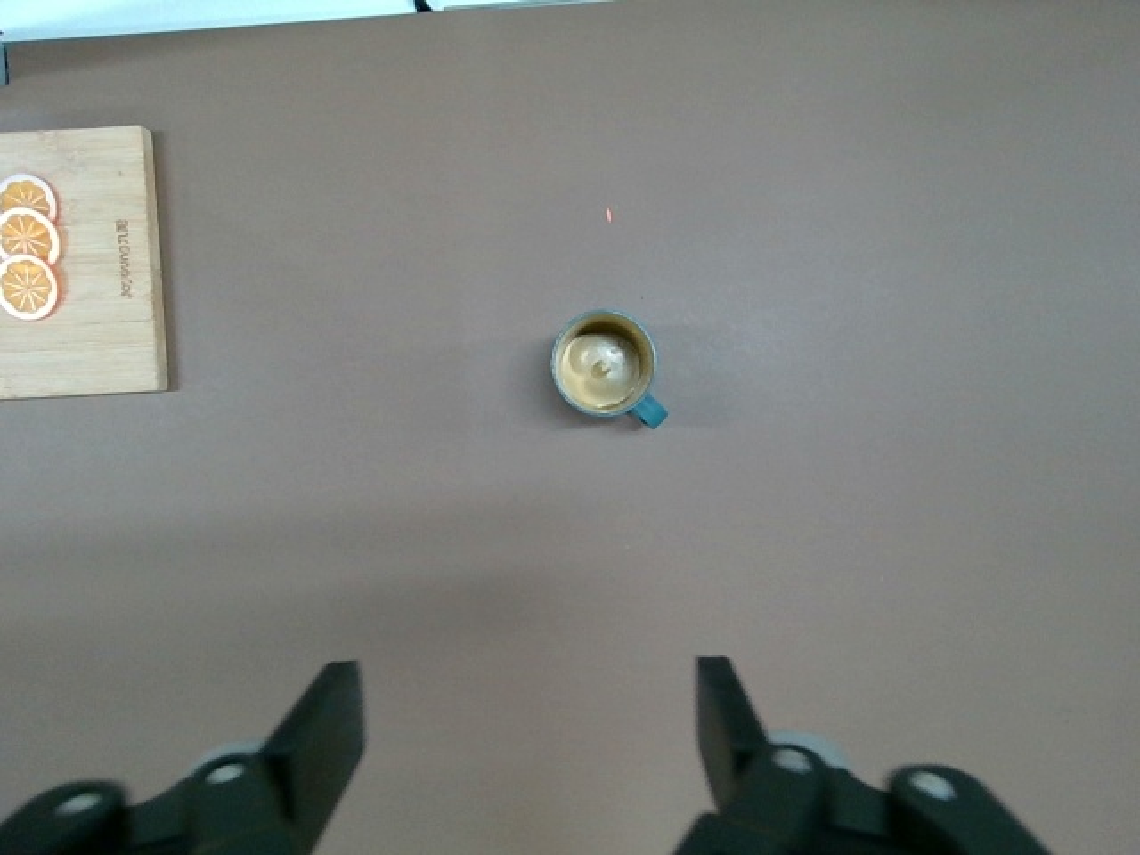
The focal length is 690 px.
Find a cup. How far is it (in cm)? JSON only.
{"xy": [602, 360], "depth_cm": 61.3}
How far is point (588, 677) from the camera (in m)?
0.63
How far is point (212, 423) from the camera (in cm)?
63.3
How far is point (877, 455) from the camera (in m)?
0.62
